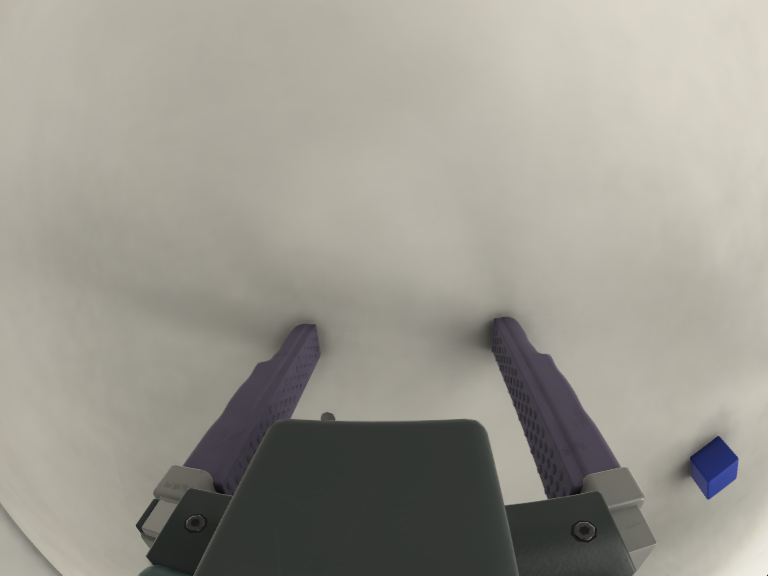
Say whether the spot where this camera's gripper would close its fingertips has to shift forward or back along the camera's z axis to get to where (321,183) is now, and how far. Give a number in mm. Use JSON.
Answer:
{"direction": "back", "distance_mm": 19}

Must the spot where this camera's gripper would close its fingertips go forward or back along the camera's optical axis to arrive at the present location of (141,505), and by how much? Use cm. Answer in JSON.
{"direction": "forward", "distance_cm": 7.5}

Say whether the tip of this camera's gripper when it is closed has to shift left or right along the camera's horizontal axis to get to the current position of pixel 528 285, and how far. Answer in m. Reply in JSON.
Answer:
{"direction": "right", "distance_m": 0.055}

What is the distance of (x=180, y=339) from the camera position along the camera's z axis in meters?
0.178

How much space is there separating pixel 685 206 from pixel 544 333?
9.9cm

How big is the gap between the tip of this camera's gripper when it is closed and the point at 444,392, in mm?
36

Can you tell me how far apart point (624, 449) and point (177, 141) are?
30.5cm

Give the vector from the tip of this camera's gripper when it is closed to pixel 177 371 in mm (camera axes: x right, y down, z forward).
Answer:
(-129, 25, 18)

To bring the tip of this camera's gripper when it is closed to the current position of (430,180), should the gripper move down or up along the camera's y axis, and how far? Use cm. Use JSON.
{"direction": "up", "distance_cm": 6.7}

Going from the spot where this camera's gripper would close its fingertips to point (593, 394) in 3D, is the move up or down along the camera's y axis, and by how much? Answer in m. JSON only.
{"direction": "down", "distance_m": 0.035}

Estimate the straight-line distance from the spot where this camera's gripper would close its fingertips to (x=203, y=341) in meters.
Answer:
0.106

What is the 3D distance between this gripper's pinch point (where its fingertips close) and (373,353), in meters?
0.017

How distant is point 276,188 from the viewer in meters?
0.150

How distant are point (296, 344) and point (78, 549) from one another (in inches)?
25.44

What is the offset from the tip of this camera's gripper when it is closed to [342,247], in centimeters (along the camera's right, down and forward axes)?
(-2.7, -4.0, -1.1)

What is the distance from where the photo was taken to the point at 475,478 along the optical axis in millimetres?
36

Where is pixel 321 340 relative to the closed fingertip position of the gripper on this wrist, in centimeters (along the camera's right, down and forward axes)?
(-3.9, 0.2, 0.4)

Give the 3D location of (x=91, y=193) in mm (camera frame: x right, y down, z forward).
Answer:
(-165, -53, 156)

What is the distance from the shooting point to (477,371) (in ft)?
0.557

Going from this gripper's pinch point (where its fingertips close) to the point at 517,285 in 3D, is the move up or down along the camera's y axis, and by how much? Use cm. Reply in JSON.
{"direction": "up", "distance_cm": 2.4}
